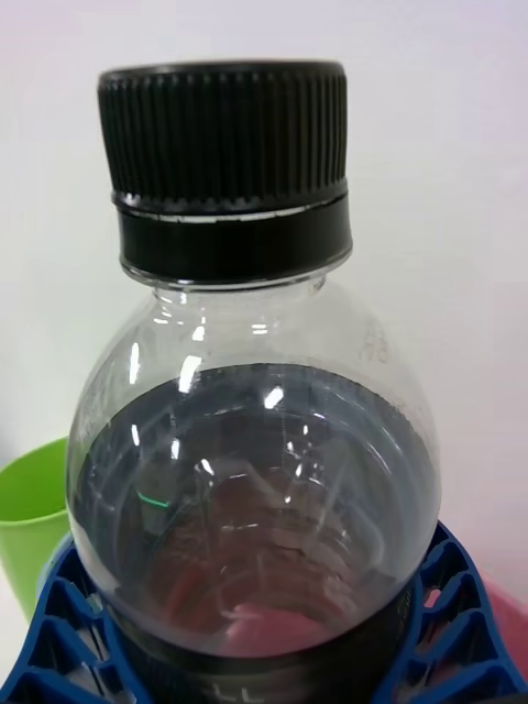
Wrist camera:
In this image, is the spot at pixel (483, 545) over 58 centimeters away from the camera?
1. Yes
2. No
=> 2
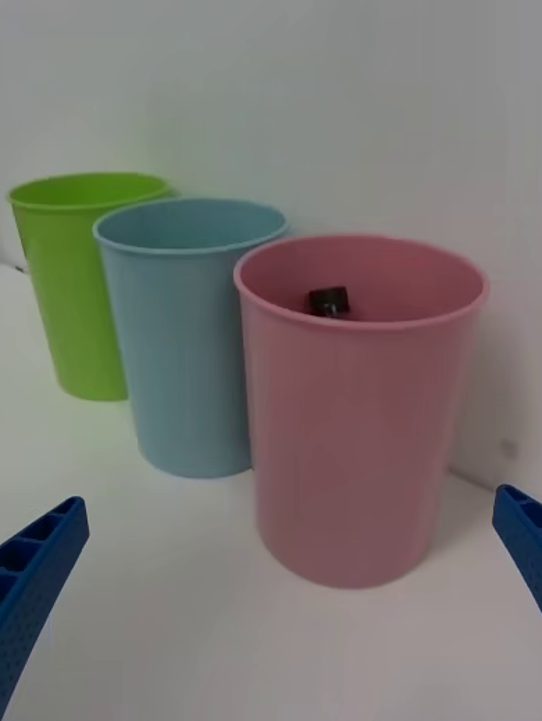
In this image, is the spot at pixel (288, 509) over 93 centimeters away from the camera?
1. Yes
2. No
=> 2
